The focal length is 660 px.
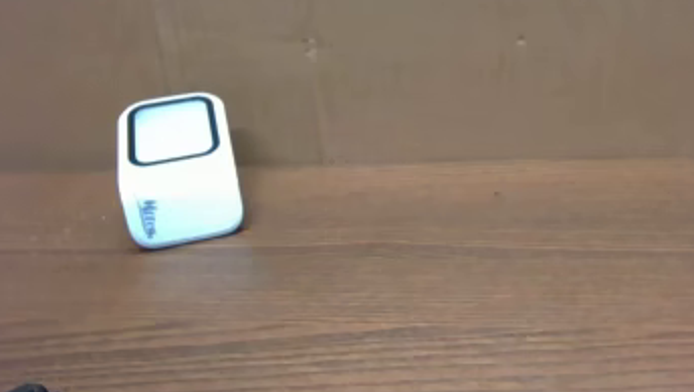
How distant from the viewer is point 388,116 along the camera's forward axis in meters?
0.63

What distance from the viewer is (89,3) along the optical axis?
647mm

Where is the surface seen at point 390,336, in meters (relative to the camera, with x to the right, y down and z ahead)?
(0.028, 0.087, 0.406)

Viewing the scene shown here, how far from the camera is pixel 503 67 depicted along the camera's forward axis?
0.58 meters

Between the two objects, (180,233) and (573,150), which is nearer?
(180,233)

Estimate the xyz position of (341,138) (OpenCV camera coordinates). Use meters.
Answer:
(-0.003, -0.057, 0.651)

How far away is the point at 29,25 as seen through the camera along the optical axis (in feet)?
2.21

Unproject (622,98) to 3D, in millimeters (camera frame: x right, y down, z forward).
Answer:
(250, -89, 571)

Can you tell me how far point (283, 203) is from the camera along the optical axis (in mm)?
593

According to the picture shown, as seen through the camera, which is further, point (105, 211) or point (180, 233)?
point (105, 211)

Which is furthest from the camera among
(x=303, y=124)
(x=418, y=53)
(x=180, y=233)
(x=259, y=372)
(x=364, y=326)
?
(x=303, y=124)

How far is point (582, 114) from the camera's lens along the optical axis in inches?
23.05

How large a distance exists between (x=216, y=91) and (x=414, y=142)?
0.661 feet

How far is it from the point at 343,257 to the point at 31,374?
215mm

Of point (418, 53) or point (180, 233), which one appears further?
point (418, 53)

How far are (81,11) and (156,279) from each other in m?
0.31

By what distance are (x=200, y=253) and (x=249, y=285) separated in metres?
0.07

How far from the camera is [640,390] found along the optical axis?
338 mm

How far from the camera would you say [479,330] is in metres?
0.40

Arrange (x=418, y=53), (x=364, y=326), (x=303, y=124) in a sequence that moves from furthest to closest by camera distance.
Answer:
(x=303, y=124)
(x=418, y=53)
(x=364, y=326)

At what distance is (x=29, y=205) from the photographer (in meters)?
0.65

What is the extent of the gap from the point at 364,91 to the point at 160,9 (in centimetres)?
20.8

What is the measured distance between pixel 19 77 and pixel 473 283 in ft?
1.73
